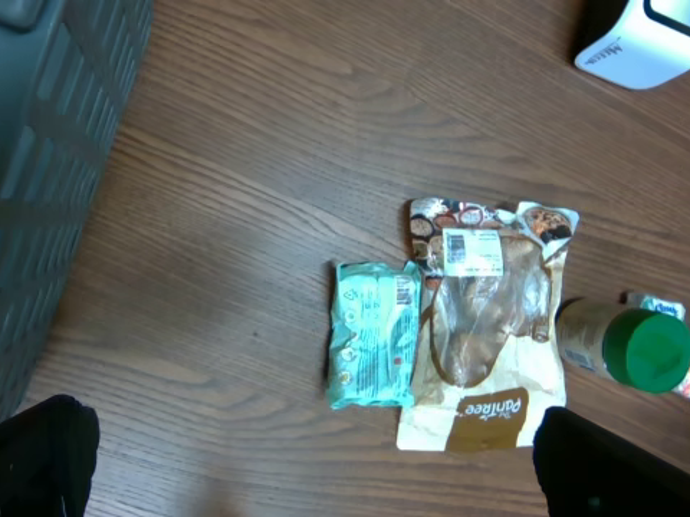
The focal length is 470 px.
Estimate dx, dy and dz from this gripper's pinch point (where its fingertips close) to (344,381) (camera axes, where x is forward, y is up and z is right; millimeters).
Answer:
(279, -64, 6)

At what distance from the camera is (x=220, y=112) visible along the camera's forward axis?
0.366 metres

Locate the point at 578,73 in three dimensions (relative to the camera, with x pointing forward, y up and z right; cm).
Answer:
(45.2, 17.4, 21.8)

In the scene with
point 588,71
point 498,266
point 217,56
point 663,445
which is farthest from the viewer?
point 663,445

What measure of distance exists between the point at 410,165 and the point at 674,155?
0.284 metres

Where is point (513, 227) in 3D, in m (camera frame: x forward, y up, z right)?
(0.409, 0.026, 0.143)

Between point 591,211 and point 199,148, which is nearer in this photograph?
point 199,148

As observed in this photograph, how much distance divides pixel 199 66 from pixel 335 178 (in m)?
0.140

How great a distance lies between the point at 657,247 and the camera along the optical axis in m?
0.487

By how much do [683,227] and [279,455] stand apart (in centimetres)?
45.8

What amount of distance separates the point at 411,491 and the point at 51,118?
413mm

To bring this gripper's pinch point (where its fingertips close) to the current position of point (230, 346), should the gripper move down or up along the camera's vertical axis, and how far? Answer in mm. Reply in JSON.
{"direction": "down", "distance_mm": 39}

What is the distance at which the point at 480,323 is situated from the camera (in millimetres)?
405

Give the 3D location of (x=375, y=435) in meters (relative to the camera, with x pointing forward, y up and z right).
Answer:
(0.418, -0.158, 0.027)

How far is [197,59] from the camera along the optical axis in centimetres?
35.9

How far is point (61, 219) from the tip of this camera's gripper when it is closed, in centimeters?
20.9

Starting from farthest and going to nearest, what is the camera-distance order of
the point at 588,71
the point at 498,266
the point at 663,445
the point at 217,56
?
the point at 663,445 > the point at 588,71 > the point at 498,266 > the point at 217,56

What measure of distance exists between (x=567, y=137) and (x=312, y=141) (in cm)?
24.5

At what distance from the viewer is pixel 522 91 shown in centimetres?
43.7

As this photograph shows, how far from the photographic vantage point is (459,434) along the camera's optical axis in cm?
41.7

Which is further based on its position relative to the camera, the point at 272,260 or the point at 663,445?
the point at 663,445

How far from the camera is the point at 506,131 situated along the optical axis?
435 millimetres

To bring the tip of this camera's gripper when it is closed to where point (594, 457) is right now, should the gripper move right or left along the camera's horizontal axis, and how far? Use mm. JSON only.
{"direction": "right", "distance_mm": 49}

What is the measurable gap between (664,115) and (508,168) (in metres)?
0.183

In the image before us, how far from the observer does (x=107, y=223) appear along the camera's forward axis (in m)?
0.348

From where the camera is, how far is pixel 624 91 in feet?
1.530
